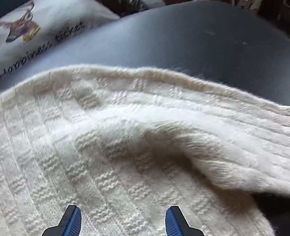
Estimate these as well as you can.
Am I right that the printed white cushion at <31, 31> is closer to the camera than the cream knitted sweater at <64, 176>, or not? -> No.
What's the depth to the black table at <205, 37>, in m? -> About 0.295 m.
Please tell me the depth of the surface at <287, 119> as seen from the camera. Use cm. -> About 20.3 cm.
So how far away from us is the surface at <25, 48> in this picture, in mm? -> About 451 mm.
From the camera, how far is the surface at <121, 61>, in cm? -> About 24.6 cm.
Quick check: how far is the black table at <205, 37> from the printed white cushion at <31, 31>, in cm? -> About 44.6 cm.
